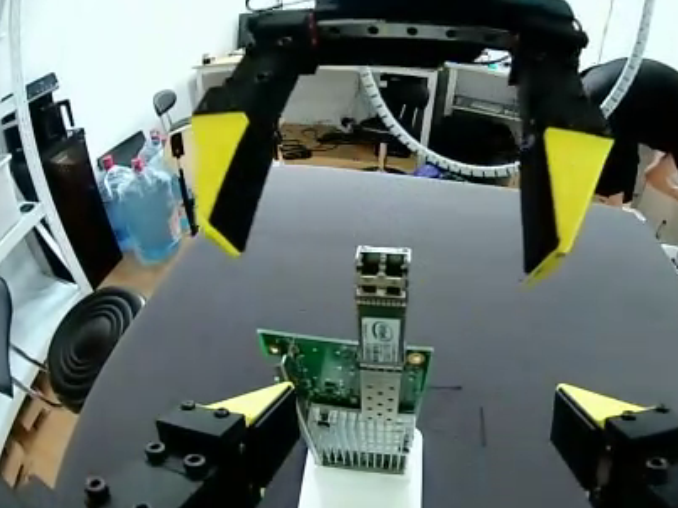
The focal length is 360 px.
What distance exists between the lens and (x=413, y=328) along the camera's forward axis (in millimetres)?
312

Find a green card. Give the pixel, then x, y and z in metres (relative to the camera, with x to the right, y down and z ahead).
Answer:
[349,377], at (0.003, 0.049, 0.136)

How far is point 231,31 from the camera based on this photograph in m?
2.569

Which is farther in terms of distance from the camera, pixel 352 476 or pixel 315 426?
pixel 352 476

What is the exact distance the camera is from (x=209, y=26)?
2296mm

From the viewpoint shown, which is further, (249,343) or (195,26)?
(195,26)

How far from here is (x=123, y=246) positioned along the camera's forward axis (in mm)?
1632

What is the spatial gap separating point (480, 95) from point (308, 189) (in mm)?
2382

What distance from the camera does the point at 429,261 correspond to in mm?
386

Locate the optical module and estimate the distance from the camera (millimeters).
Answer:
(382, 288), 111 millimeters

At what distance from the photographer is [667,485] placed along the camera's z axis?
0.036 meters

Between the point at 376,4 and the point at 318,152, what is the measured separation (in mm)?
2721

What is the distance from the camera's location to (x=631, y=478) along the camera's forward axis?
46mm

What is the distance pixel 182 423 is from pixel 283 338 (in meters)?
0.056

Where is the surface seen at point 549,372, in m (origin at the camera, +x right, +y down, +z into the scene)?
(0.179, 0.106, 0.257)

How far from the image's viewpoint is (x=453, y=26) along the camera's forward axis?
108 mm

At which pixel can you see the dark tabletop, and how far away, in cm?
[524,318], 31.0 cm

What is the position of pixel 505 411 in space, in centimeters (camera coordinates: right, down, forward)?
(12.5, 12.6, 23.6)

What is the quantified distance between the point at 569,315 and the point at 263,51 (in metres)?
0.357

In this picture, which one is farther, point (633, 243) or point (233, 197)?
point (633, 243)
